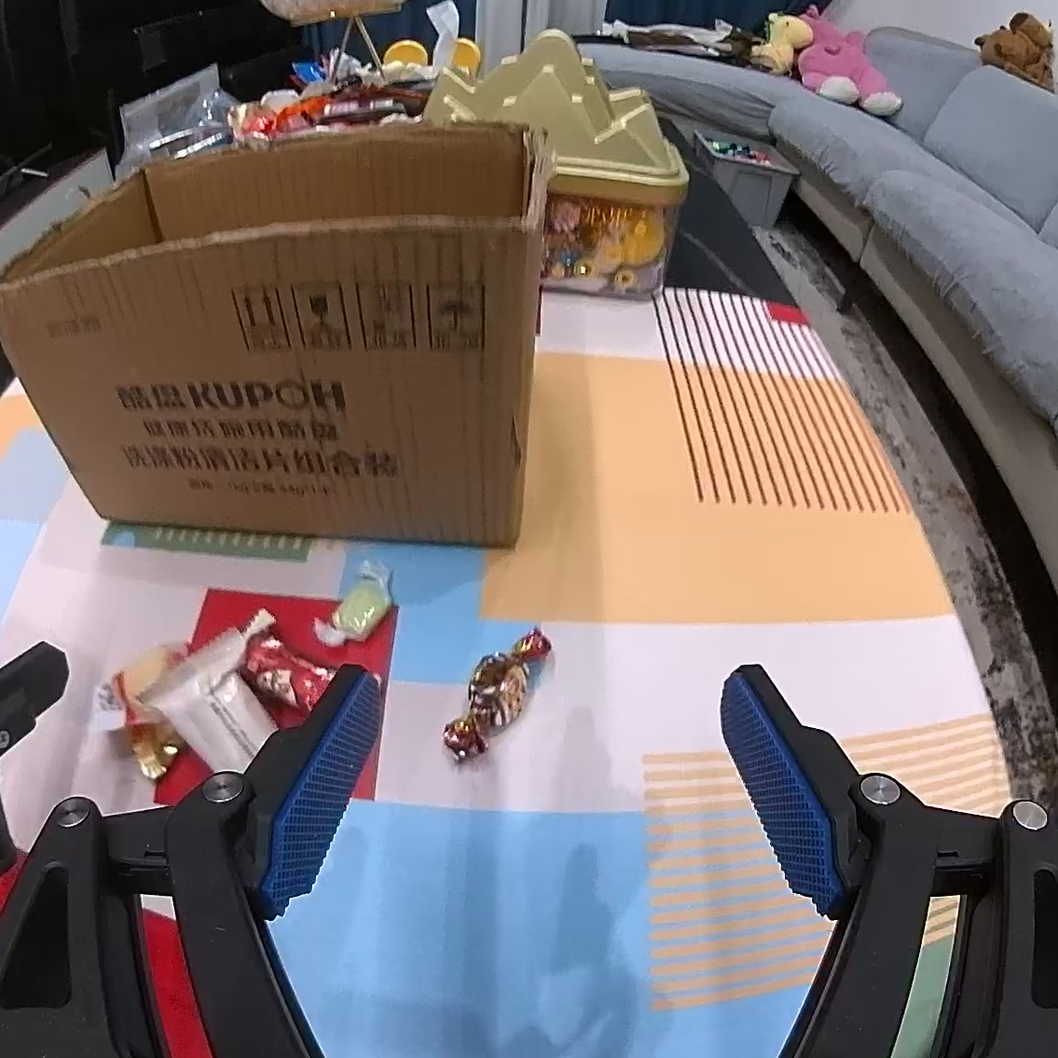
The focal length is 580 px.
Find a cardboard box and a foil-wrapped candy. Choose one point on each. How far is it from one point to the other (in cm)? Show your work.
Cardboard box: pixel (296, 336), depth ≈ 16.3 cm
Foil-wrapped candy: pixel (503, 678), depth ≈ 20.1 cm
Difference in the image plane ≈ 13.1 cm
Depth difference = 20.1 - 16.3 = 3.8 cm
Straight-line distance = sqrt(difference in the image plane^2 + depth difference^2) = sqrt(13.1^2 + 3.8^2) = 13.6 cm
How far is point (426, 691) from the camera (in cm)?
21.5
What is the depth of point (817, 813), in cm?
6.7
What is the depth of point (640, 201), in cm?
33.3
